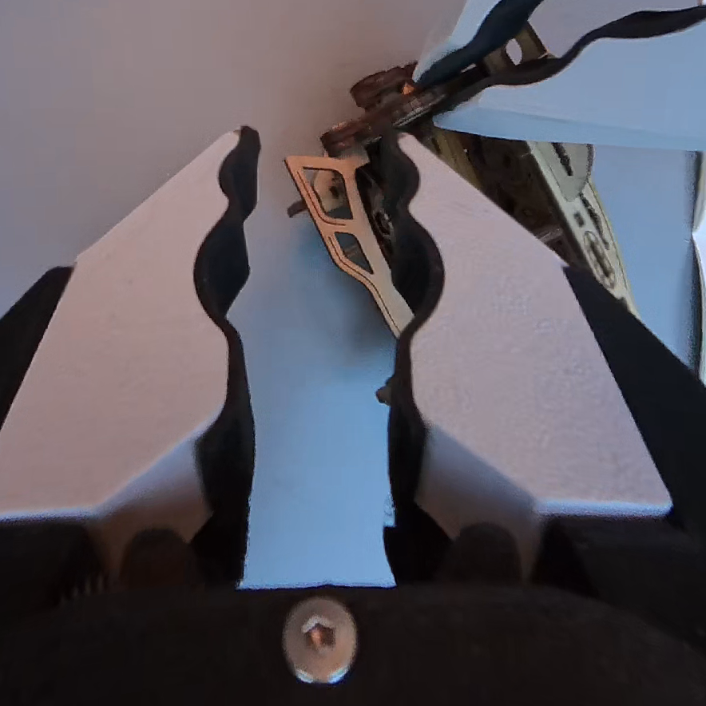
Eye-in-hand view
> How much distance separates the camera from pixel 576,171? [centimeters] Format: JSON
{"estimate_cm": 13.8}
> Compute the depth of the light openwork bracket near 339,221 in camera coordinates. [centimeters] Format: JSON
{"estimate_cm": 15.2}
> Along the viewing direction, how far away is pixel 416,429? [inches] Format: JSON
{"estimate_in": 3.0}
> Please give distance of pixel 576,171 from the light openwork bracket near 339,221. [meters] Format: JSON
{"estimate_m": 0.055}
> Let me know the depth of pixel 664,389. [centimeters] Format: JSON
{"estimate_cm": 8.0}
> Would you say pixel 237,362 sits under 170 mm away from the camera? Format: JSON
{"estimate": true}
